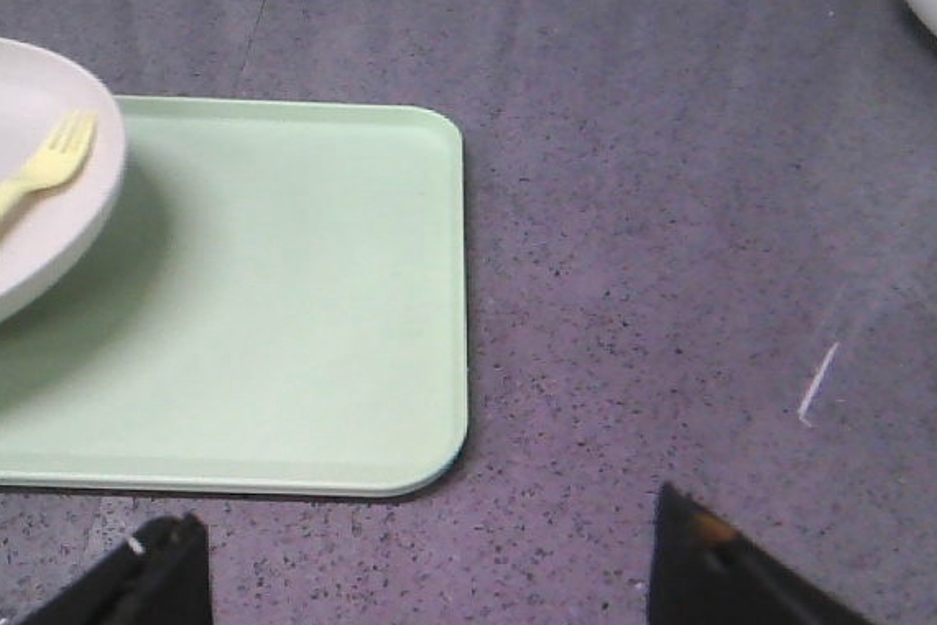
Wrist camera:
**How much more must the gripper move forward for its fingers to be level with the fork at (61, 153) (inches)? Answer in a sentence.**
Projected onto the approach axis, the distance from the fingertips to the fork at (61, 153) comes to 13.0 inches.

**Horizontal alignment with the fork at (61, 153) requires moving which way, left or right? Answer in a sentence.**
The fork at (61, 153) is positioned to the gripper's left.

